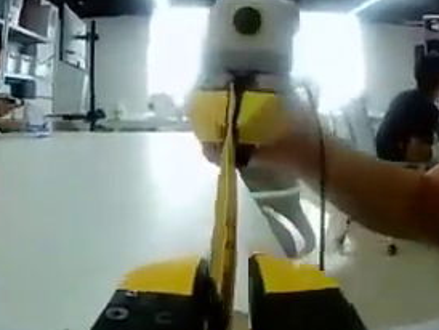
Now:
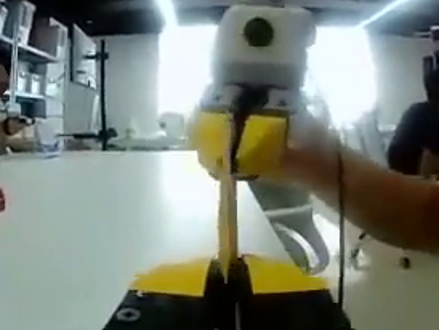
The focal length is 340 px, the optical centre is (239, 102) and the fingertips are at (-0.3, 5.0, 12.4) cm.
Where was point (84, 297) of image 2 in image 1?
[72, 284]
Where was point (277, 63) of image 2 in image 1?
[265, 50]
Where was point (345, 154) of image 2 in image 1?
[329, 141]
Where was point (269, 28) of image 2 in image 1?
[258, 17]
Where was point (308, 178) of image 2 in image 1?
[294, 163]
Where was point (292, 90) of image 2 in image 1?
[280, 76]
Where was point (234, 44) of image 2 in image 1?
[224, 32]
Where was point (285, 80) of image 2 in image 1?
[273, 67]
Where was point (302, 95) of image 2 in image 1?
[290, 80]
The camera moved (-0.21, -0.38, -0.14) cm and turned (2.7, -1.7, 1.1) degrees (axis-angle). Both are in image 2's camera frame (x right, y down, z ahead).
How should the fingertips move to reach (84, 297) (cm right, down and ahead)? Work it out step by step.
In image 1: (72, 284)
Lens distortion: too large to triangulate
Depth ≈ 27.3 cm
Right of the camera ≈ -15.5 cm
Down from the camera ≈ 19.4 cm
From the fingertips = (right, down, depth) − fingertips = (-15.5, 19.4, 27.3) − (-0.3, 5.0, 12.4) = (-15.2, 14.4, 14.9) cm
Between the fingers? no
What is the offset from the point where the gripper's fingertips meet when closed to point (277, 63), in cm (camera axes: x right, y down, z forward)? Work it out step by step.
In image 1: (265, 50)
Lens distortion: small
With the camera's turn undone = (265, 50) rotated by (-2.7, 1.7, -1.1) degrees = (274, 66)
Parallax in x = 274 − 277 = -3 px, too small to triangulate
Depth ≈ 24.8 cm
Right of the camera = (x − centre x) × depth ÷ focal length = (277 − 239) × 24.8 ÷ 340 = 2.8 cm
Down from the camera = (y − centre y) × depth ÷ focal length = (63 − 102) × 24.8 ÷ 340 = -2.8 cm
From the fingertips = (right, down, depth) − fingertips = (2.8, -2.8, 24.8) − (-0.3, 5.0, 12.4) = (3.1, -7.8, 12.4) cm
Between the fingers? no
